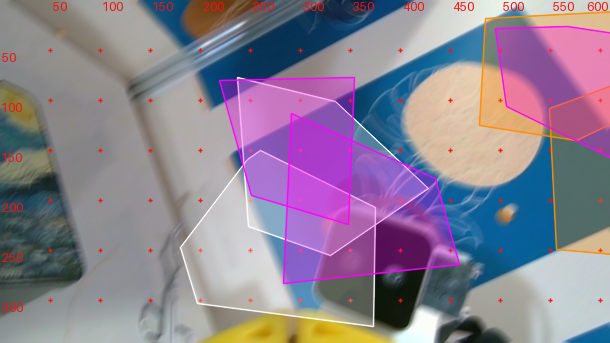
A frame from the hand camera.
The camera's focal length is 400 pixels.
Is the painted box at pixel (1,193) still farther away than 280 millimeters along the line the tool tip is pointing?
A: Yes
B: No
B
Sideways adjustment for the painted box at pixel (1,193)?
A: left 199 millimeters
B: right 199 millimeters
A
